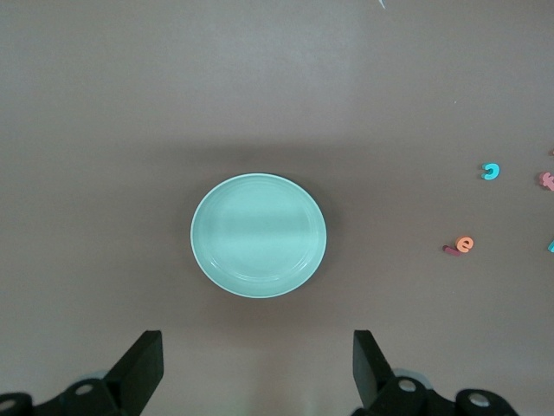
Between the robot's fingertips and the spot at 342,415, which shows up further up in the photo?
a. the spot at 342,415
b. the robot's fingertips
b
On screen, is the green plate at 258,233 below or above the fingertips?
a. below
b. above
b
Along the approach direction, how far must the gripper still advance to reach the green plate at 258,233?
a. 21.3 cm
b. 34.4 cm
b
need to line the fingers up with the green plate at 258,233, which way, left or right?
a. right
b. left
b
